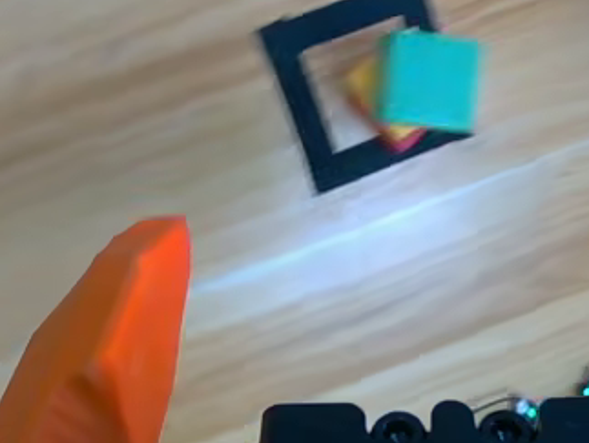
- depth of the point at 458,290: 17.4 in
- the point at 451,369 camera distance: 17.7 in
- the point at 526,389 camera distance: 17.9 in
